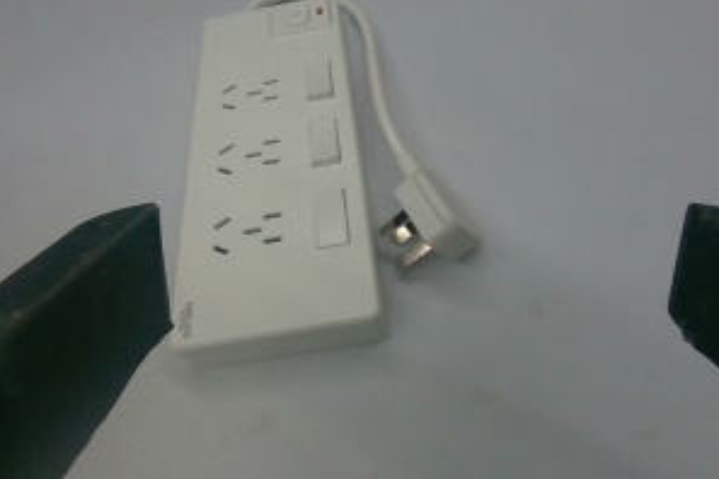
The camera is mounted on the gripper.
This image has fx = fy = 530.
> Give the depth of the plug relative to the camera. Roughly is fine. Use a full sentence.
From where the picture was taken, the plug is about 0.21 m away.
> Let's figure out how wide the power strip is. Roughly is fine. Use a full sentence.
The power strip is roughly 0.08 m across.
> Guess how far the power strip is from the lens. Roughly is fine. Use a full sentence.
Seen from the camera, the power strip lies at a depth of 0.22 m.
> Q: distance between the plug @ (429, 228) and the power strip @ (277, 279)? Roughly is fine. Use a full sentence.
The vector from the plug @ (429, 228) to the power strip @ (277, 279) has a length of 0.07 m.
